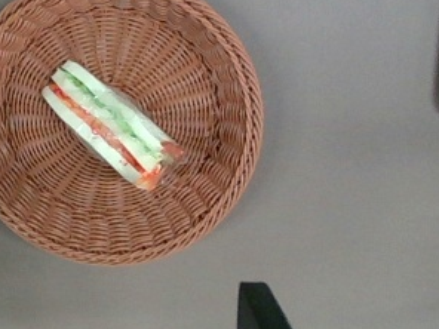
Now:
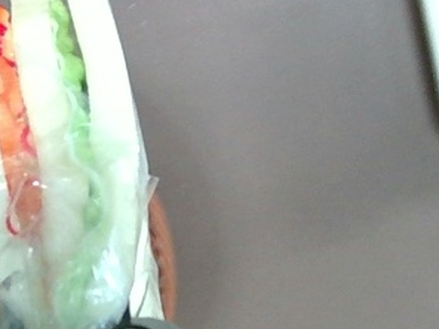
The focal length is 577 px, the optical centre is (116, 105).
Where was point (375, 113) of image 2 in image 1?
[400, 83]
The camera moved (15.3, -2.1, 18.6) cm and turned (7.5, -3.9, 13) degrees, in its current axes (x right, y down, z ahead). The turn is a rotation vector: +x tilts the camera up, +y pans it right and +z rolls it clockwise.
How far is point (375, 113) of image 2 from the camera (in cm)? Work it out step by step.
Same point in image 1: (400, 83)
Lens distortion: small
Corrected for the turn = (400, 83) rotated by (-7.5, 3.9, -13) degrees = (445, 89)
Parallax in x = 445 - 375 = 70 px
Pixels from centre = 445 - 116 = 329 px
Depth = (focal length * move right - pixels from centre * move ahead) / parallax = (577 * 15.3 - 329 * 18.6) / 70 = (8828.1 - 6119.4) / 70 = 2708.7 / 70 = 38.7 cm
